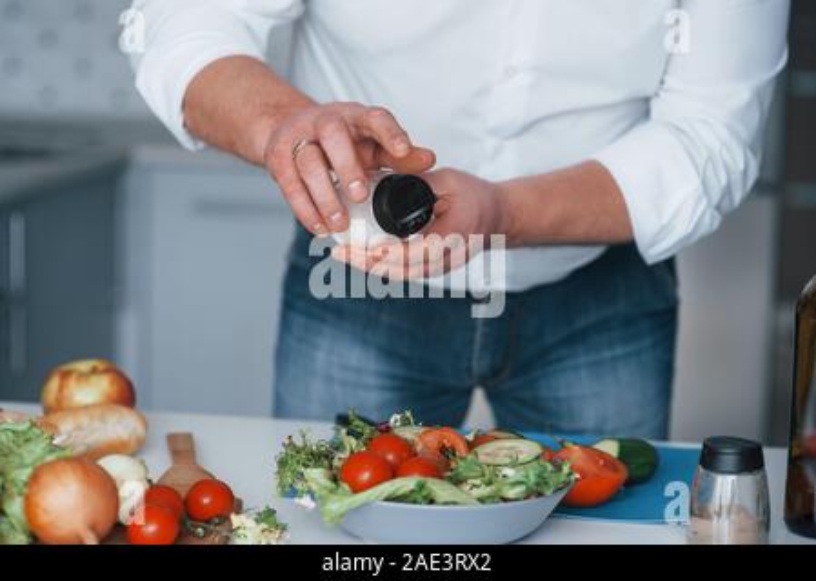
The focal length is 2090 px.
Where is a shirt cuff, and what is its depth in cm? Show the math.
Position in the image: (660, 189)
Opposite edges: (635, 128), (682, 247)
Apparent span = √((682 − 635)² + (247 − 128)²) = 128 px
Physical span ≈ 13.4 cm
Depth = focal length × physical span ÷ apparent span = 2090 × 13.4 ÷ 128 = 218.8 cm
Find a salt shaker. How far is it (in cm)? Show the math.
Position in the image: (729, 494)
Opposite edges: (727, 543), (733, 438)
Apparent span = √((733 − 727)² + (543 − 438)²) = 105 px
Physical span ≈ 8.4 cm
Depth = focal length × physical span ÷ apparent span = 2090 × 8.4 ÷ 105 = 167.2 cm
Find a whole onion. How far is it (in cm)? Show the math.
Position in the image: (71, 502)
Opposite edges: (26, 502), (117, 503)
Apparent span = √((117 − 26)² + (503 − 502)²) = 91 px
Physical span ≈ 7.0 cm
Depth = focal length × physical span ÷ apparent span = 2090 × 7.0 ÷ 91 = 160.8 cm
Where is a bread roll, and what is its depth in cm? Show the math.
Position in the image: (99, 429)
Opposite edges: (46, 422), (146, 431)
Apparent span = √((146 − 46)² + (431 − 422)²) = 100 px
Physical span ≈ 9.4 cm
Depth = focal length × physical span ÷ apparent span = 2090 × 9.4 ÷ 100 = 196.5 cm
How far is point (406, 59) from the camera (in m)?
2.243
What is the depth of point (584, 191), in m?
2.133
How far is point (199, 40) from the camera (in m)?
2.103
